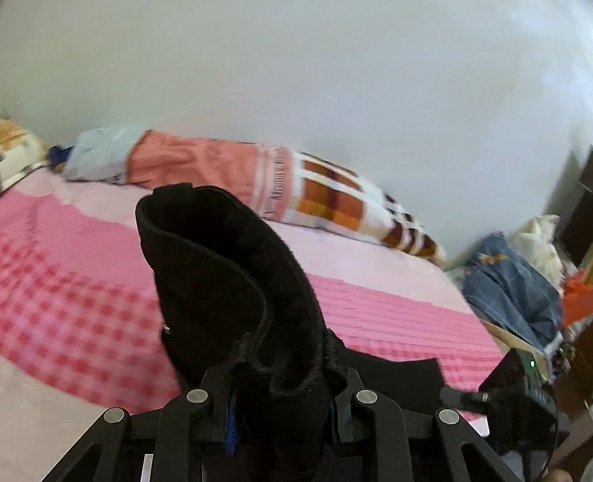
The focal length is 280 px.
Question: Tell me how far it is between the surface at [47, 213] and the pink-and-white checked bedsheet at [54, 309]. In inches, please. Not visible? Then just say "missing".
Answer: 7.7

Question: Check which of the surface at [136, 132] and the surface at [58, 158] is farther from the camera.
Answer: surface at [136, 132]

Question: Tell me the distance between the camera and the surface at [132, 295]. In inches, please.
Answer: 11.3

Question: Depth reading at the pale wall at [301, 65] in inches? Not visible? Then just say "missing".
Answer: 22.3

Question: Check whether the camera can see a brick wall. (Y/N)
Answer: N

